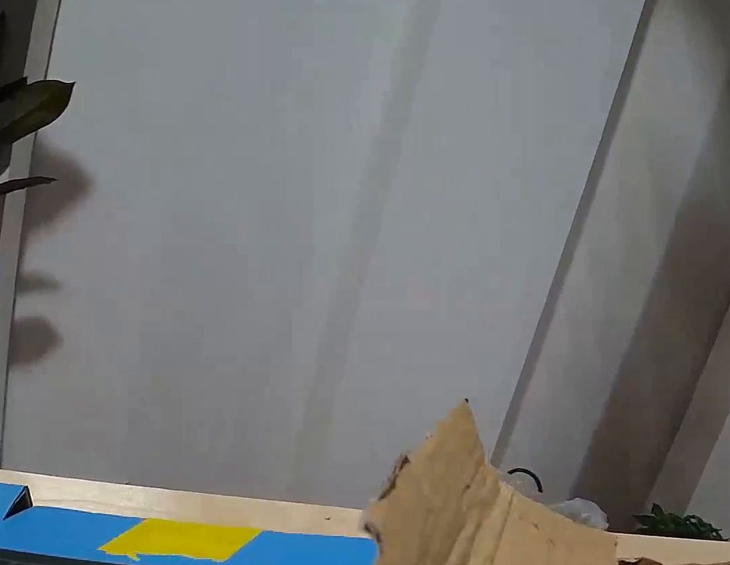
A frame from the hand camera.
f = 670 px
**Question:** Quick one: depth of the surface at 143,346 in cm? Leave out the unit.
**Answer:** 175

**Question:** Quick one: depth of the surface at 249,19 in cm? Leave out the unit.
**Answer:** 164

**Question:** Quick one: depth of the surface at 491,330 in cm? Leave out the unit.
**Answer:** 174

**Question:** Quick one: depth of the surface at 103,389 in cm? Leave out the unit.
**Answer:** 175

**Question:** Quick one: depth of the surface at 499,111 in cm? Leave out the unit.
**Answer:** 161

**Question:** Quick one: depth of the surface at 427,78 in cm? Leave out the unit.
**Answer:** 156

